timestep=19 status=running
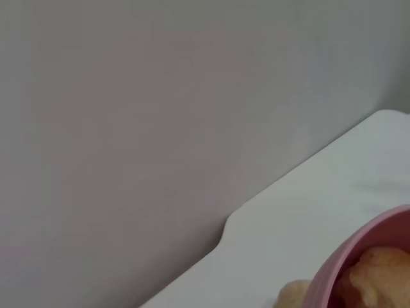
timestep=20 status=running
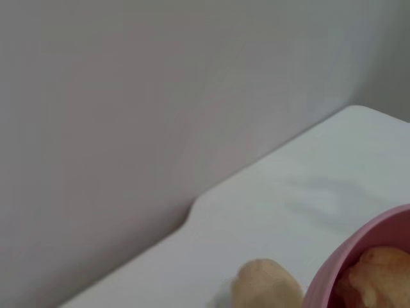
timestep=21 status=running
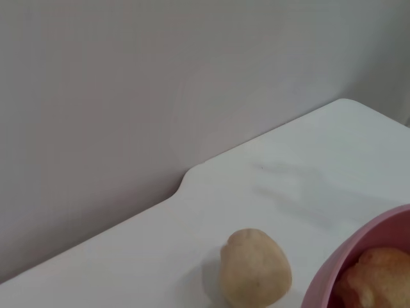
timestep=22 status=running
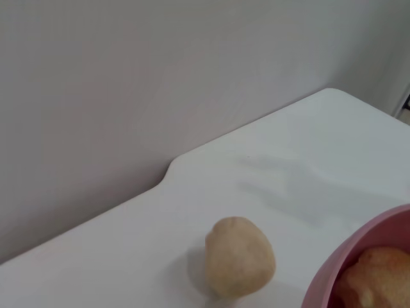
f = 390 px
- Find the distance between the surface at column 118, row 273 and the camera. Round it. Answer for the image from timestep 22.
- 13 inches or so.
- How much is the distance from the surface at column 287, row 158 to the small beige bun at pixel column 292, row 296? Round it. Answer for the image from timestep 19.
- 9 inches
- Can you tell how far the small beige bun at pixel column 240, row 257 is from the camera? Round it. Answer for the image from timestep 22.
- Roughly 12 inches.
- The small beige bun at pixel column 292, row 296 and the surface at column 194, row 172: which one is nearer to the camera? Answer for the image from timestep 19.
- The small beige bun at pixel column 292, row 296 is in front.
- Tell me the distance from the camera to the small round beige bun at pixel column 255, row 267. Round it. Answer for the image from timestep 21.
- The depth is 12 inches.
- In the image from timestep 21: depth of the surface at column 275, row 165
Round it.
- The camera is 19 inches from the surface at column 275, row 165.
